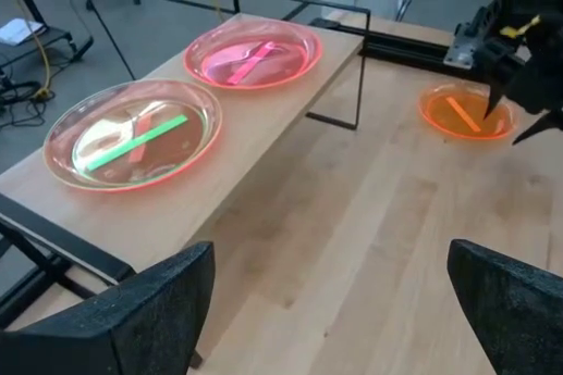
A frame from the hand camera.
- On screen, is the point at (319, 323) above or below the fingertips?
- below
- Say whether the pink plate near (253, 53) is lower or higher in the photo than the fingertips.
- higher
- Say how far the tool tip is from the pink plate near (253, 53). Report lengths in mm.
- 370 mm
